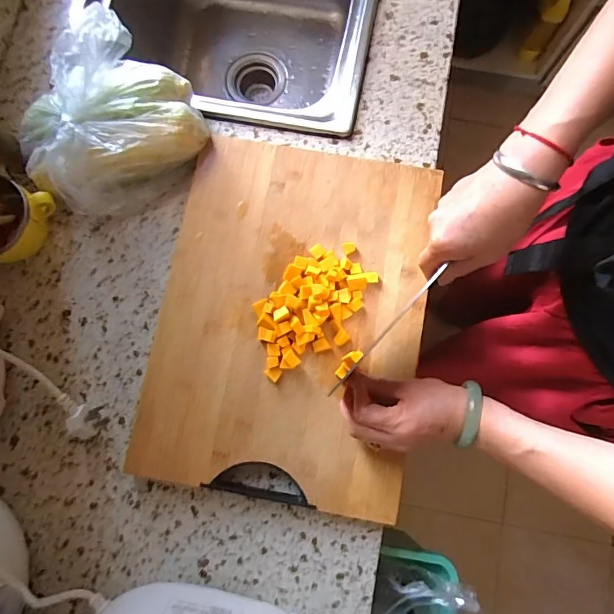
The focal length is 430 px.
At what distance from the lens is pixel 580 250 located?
38.2 cm

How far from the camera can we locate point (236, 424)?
464mm

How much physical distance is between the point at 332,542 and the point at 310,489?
68 mm

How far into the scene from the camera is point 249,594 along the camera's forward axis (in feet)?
1.509

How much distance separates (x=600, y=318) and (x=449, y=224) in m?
0.150

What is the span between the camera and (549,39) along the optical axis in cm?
116.3

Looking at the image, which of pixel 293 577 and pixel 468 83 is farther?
pixel 468 83

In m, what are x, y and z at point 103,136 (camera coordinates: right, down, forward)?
(-0.222, -0.186, 0.470)

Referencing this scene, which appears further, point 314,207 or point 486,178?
point 314,207

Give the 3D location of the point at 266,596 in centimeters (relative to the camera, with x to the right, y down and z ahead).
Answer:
(-4.2, 30.2, 46.1)

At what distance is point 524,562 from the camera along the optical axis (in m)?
1.136

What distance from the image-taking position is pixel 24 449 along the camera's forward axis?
49.6 centimetres

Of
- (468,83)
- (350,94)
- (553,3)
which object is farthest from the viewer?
(468,83)

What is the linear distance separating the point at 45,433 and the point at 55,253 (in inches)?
8.32

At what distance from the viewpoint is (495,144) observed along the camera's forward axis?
1413mm

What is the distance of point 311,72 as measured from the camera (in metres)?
0.786

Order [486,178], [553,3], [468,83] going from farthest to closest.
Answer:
[468,83], [553,3], [486,178]

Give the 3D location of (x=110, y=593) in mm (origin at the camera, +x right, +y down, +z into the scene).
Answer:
(-207, 302, 469)

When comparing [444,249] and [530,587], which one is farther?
[530,587]

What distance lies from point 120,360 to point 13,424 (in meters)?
0.134

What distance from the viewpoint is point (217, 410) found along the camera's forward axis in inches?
18.34

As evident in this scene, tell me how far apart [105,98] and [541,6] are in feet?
3.831

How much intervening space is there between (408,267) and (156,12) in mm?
698
